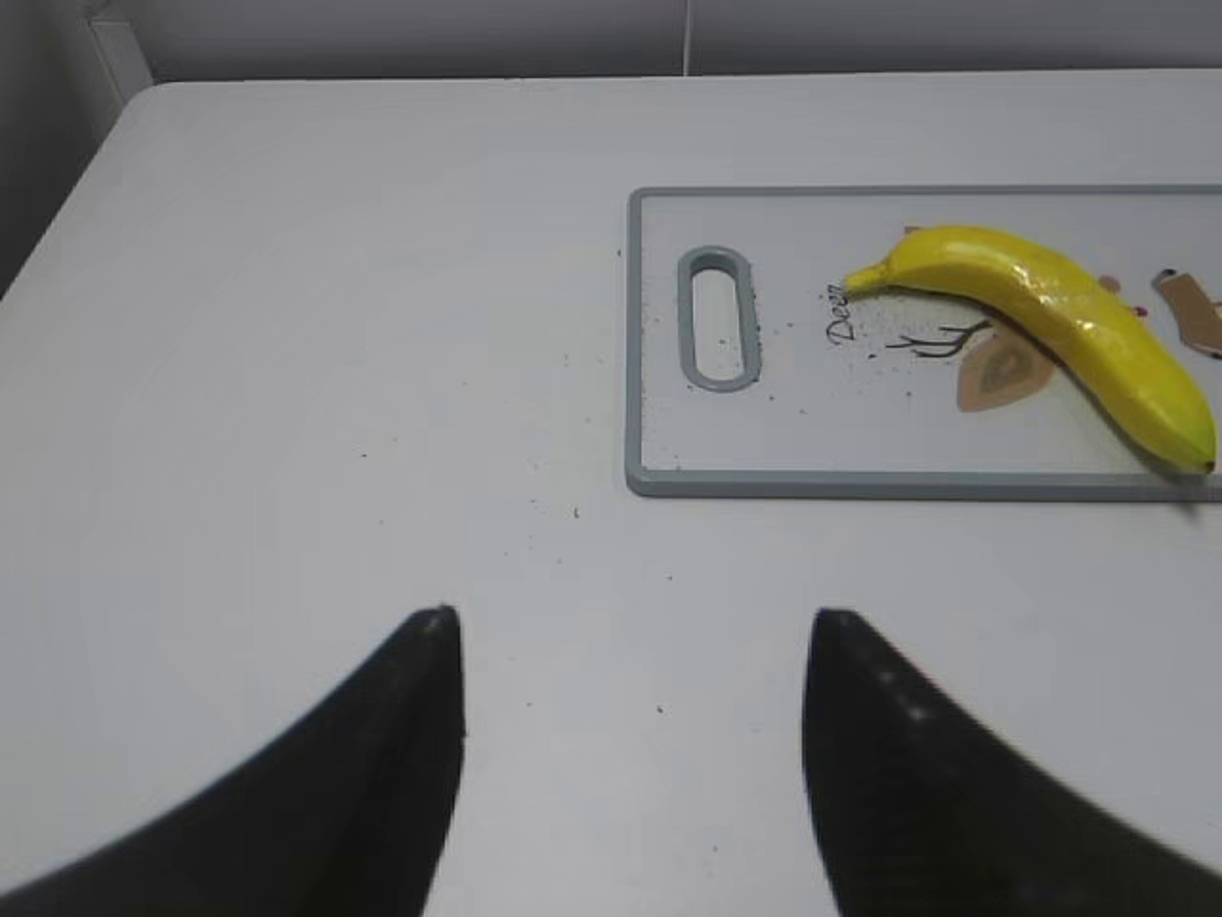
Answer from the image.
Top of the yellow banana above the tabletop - 39mm
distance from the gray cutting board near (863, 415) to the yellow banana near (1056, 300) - 108mm
